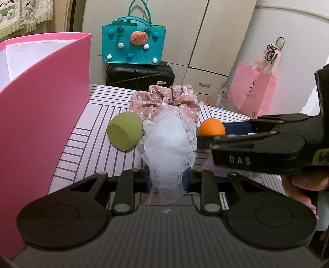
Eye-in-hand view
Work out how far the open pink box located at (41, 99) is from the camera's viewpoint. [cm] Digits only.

9.0

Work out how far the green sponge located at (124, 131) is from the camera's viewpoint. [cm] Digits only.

16.1

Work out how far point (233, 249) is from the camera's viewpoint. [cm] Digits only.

3.4

